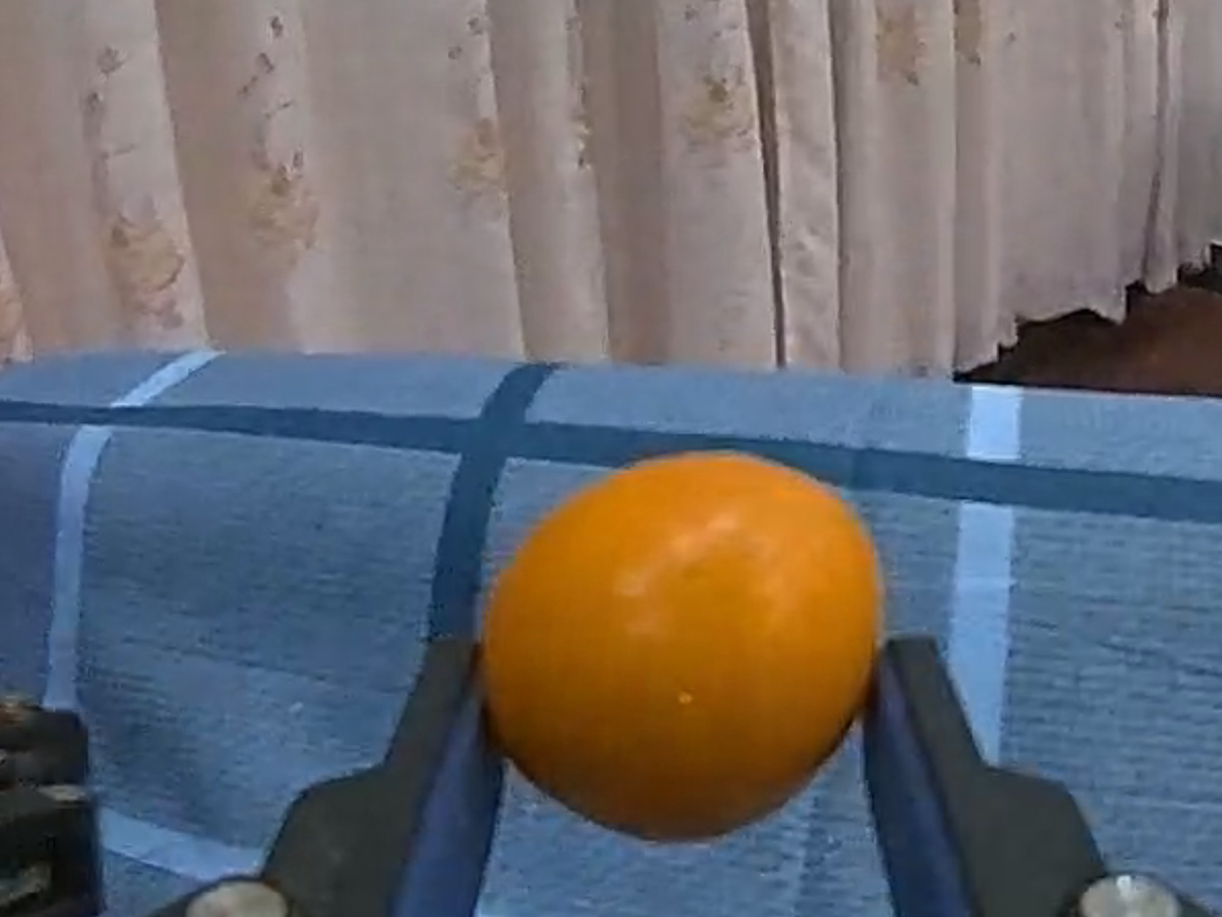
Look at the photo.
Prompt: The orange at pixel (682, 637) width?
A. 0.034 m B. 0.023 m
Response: A. 0.034 m

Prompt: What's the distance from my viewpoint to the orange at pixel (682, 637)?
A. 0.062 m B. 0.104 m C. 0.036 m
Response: B. 0.104 m

